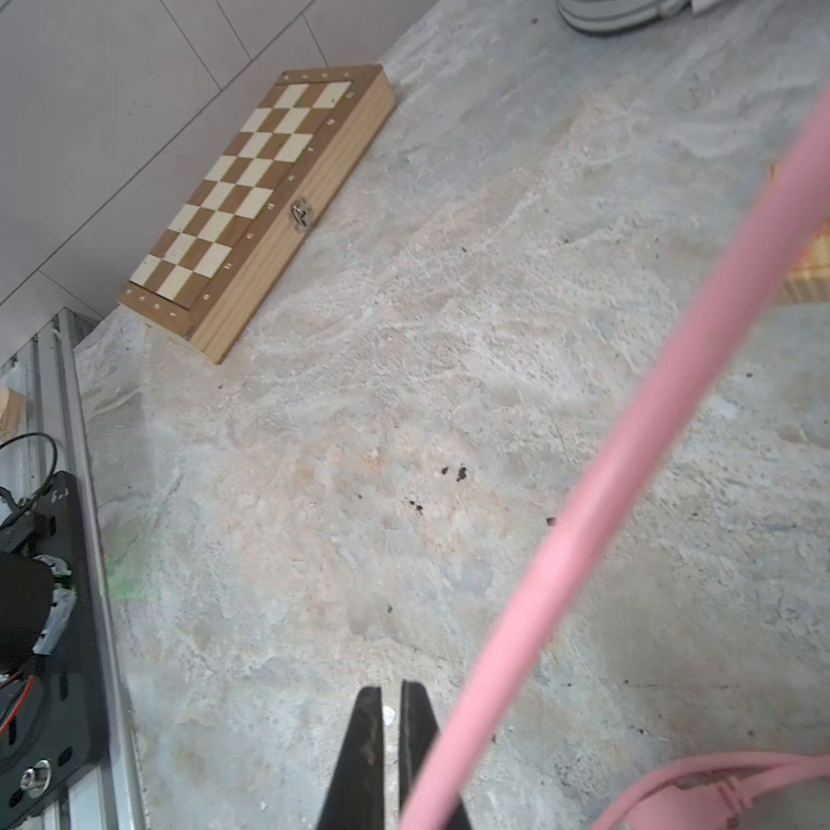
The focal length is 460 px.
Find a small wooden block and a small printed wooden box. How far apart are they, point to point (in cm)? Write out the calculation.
Small wooden block: pixel (7, 402), depth ≈ 40.6 cm
Small printed wooden box: pixel (215, 263), depth ≈ 33.3 cm
Gap across the image ≈ 22.4 cm
Depth gap = 40.6 - 33.3 = 7.3 cm
Distance = √(gap across the image² + depth gap²) = √(22.4² + 7.3²) = 23.6 cm
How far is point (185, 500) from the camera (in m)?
0.296
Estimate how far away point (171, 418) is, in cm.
33.6
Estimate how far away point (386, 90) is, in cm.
35.6
